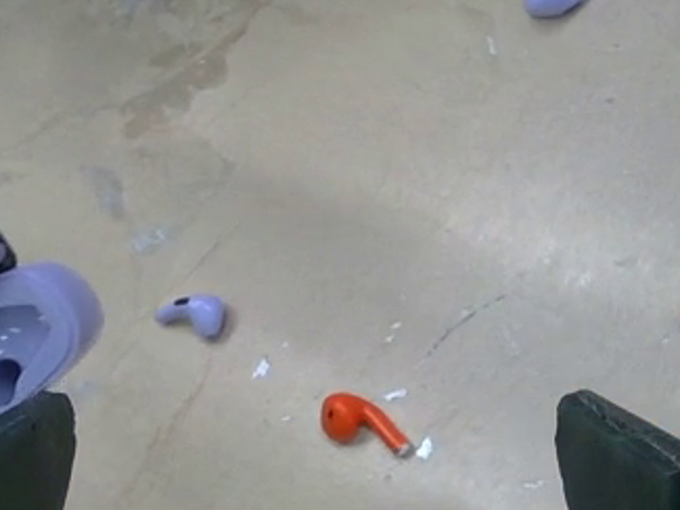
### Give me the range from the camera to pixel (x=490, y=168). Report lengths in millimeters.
301 millimeters

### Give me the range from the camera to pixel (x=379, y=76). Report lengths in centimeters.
33.9 centimeters

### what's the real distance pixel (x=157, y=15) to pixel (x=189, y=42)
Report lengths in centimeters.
3.1 centimeters

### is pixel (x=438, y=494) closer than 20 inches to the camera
yes

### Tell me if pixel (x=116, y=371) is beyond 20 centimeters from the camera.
yes

